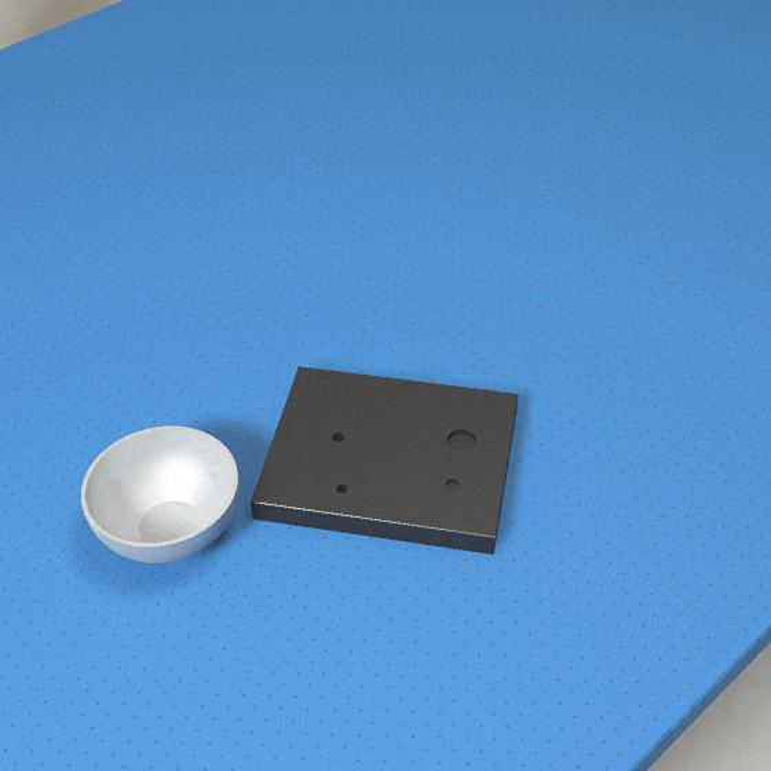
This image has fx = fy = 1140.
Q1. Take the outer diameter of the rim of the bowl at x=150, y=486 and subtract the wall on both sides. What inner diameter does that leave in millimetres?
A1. 99 mm

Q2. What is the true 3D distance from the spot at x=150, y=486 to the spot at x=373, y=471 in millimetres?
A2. 160 mm

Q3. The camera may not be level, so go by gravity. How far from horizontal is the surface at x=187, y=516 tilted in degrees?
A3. 0°

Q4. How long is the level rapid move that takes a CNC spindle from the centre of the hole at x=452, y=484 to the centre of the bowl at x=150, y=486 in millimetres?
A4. 199 mm

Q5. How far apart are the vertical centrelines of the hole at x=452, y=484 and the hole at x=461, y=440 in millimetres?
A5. 43 mm

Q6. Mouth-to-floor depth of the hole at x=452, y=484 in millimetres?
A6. 3 mm

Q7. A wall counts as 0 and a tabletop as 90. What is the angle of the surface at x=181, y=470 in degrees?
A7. 41°

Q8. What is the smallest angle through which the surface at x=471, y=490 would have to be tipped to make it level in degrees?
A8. 0°

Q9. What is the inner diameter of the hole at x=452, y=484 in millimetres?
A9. 10 mm

